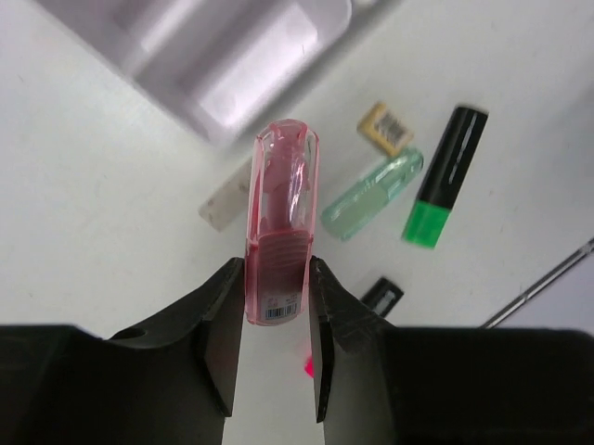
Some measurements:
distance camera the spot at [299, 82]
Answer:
around 24.1 cm
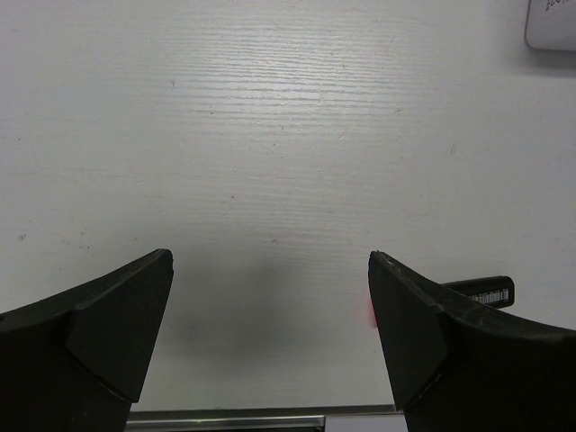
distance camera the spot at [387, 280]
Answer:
around 12.2 cm
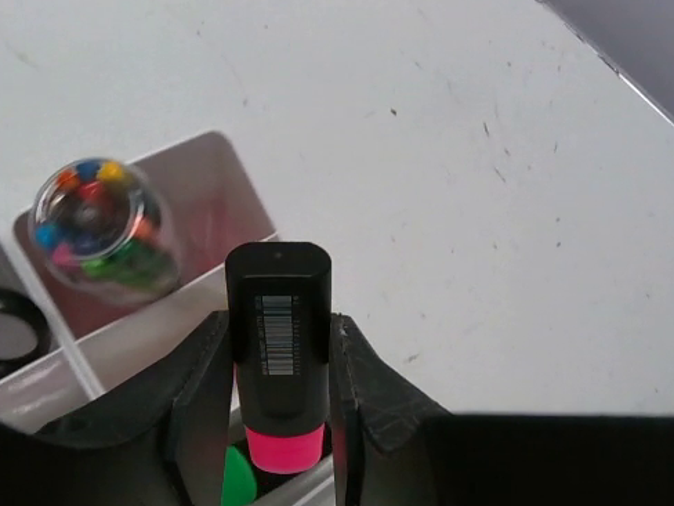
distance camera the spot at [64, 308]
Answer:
around 20.1 cm
